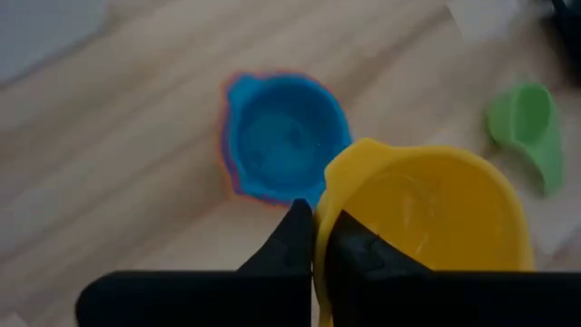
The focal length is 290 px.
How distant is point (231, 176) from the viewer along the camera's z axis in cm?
22.2

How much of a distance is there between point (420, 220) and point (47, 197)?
0.223m

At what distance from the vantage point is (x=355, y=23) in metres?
0.255

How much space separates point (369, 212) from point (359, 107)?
0.157 meters

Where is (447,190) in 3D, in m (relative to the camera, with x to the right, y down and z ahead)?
(0.059, 0.009, 0.112)

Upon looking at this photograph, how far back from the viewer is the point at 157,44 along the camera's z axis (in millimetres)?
210

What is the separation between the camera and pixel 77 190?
194 millimetres

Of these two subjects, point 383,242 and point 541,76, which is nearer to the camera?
point 383,242

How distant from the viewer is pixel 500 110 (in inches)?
10.71

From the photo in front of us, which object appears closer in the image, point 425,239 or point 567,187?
point 425,239

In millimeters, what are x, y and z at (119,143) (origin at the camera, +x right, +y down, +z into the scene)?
(-120, -15, 202)

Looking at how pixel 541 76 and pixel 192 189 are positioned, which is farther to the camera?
pixel 541 76

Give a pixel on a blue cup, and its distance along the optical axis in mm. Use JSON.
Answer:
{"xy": [287, 137], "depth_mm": 201}

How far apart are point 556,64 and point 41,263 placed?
1.651 feet

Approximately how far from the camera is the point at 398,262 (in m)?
0.063

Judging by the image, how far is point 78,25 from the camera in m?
0.191

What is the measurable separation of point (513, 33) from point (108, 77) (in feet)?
1.254

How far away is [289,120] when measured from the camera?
20.1 centimetres
